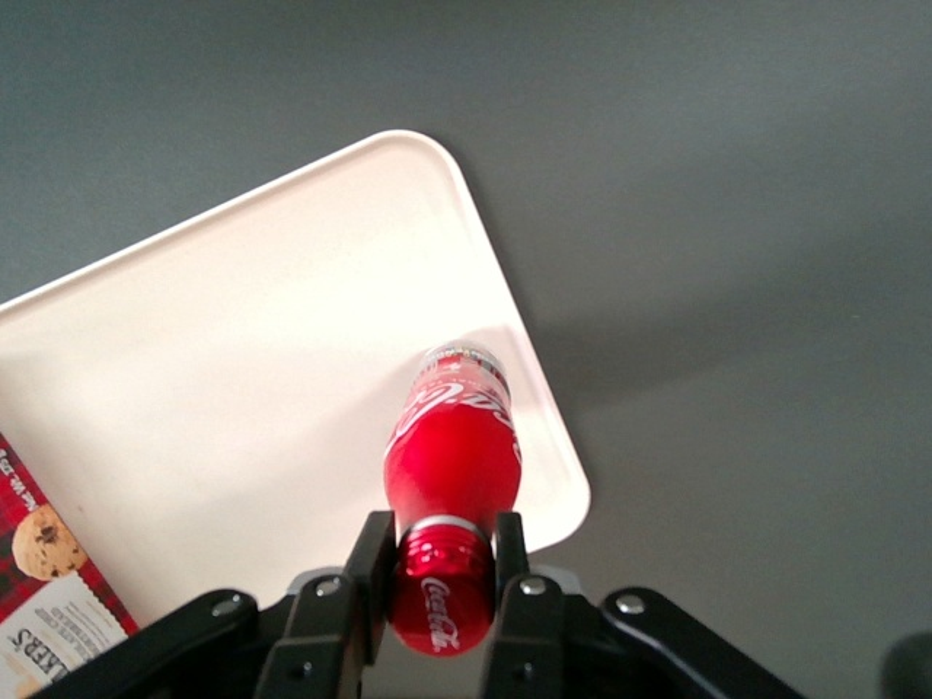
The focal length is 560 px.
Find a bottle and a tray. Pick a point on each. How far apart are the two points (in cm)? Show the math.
Bottle: pixel (452, 455), depth ≈ 17.8 cm
Tray: pixel (206, 385), depth ≈ 32.7 cm
Difference in the image plane ≈ 15.0 cm
Depth difference = 32.7 − 17.8 = 14.9 cm
Distance = √(difference in the image plane² + depth difference²) = √(15.0² + 14.9²) = 21.1 cm
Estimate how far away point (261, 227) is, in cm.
30.5
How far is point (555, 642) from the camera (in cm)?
8.8
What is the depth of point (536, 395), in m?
0.332
